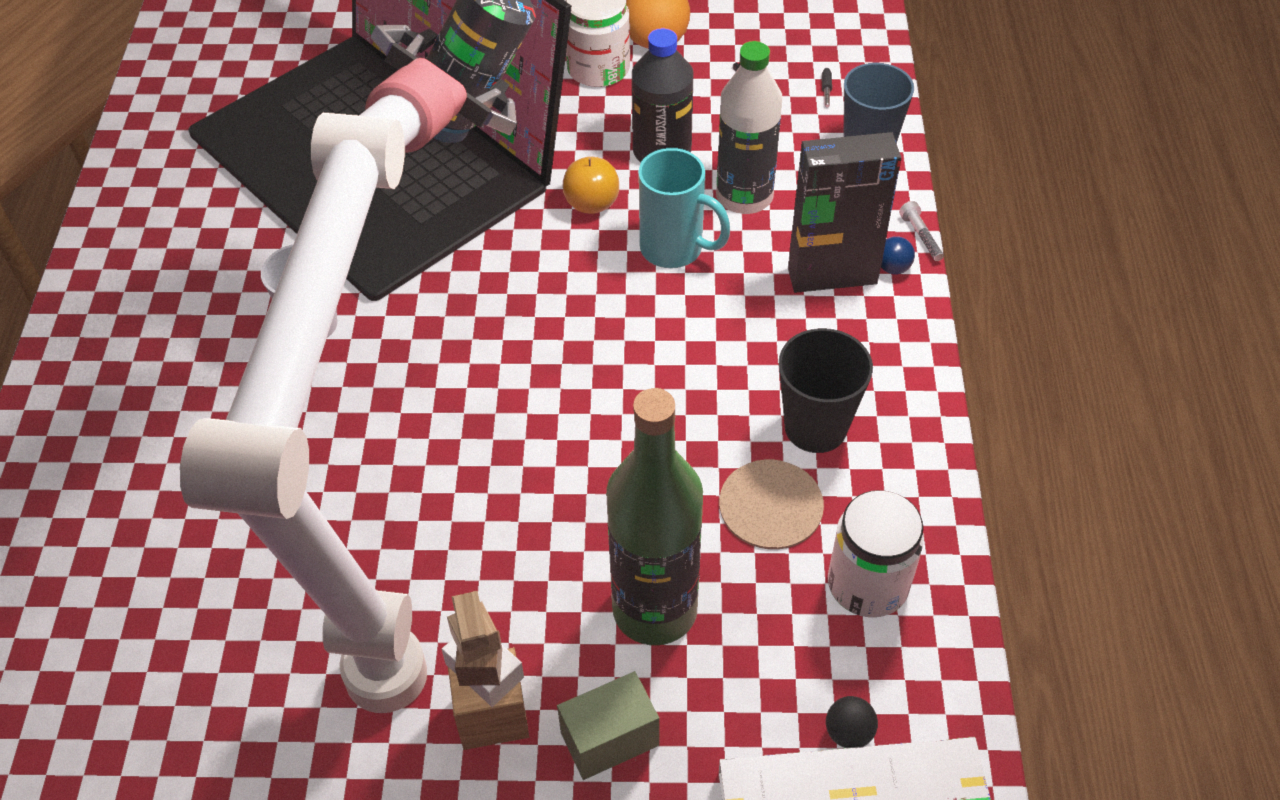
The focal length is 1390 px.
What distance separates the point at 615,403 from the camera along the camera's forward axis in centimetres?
137.0

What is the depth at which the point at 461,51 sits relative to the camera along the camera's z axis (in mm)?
1216

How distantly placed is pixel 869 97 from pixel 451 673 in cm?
80.7

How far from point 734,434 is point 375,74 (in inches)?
25.96

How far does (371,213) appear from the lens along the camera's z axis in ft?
4.965

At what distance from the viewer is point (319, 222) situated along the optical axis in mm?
969

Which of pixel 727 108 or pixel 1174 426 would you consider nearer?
pixel 727 108

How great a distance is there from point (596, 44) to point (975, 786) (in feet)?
3.028

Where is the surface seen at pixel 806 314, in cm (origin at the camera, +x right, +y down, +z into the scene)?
(17.2, -8.8, 143.7)

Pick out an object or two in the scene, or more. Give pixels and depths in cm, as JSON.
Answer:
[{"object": "bolt", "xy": [925, 235], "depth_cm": 148.1}, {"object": "jar", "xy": [479, 49], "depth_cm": 121.1}]

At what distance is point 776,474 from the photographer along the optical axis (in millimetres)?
1313

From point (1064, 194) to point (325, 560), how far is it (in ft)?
5.902

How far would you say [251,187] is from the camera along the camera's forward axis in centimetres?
154.1

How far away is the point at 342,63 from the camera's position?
1.664 metres

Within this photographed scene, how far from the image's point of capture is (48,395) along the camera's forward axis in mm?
1383

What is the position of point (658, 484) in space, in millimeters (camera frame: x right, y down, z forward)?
(14, 63, 1040)

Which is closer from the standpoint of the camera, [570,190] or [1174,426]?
[570,190]

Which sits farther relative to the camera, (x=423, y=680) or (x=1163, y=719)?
(x=1163, y=719)
